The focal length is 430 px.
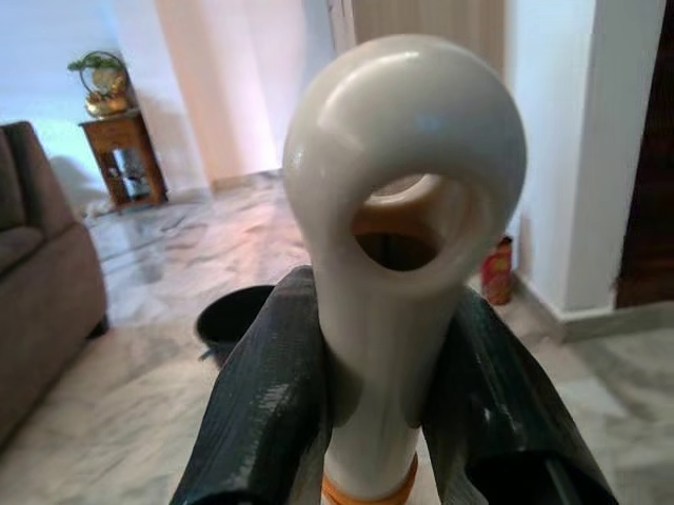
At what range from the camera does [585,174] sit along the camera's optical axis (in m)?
0.95

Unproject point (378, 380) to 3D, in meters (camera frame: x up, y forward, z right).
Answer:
(-0.021, 0.068, 0.006)

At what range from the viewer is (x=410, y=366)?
66 millimetres

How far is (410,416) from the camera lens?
76 millimetres

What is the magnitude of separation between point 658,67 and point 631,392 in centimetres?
71.0

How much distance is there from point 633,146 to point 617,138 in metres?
0.04

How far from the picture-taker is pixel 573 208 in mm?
1004

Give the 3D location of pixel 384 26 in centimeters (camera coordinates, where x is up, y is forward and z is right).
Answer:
(62.1, 118.6, 13.0)

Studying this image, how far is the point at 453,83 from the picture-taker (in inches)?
3.02

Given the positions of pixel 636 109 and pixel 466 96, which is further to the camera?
pixel 636 109

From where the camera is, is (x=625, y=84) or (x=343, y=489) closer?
(x=343, y=489)

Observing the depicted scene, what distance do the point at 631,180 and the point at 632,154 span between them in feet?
0.20

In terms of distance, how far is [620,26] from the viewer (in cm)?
84.2

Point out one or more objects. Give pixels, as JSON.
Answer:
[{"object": "broom handle", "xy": [396, 263]}]

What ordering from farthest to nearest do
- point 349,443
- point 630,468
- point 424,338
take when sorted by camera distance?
point 630,468, point 349,443, point 424,338

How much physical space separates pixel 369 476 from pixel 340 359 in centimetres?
4.0

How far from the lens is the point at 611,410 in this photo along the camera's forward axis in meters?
0.94

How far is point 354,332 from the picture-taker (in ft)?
0.21
